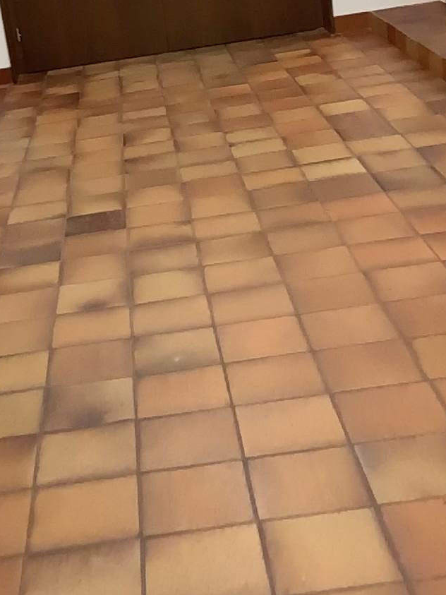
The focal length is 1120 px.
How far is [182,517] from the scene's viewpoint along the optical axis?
2489 mm

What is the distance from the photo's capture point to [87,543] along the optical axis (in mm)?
2440

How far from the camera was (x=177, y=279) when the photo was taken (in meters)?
3.73

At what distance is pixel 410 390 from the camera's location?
2876 millimetres

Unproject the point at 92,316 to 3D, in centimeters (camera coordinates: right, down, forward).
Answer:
(-41, 6, 354)

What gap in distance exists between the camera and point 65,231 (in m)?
4.29

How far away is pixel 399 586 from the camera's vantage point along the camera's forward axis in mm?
2207

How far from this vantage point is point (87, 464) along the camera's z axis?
273 cm

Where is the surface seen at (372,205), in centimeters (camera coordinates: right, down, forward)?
(55, -34, 415)

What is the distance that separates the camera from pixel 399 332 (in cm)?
319

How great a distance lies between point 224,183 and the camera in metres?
4.60
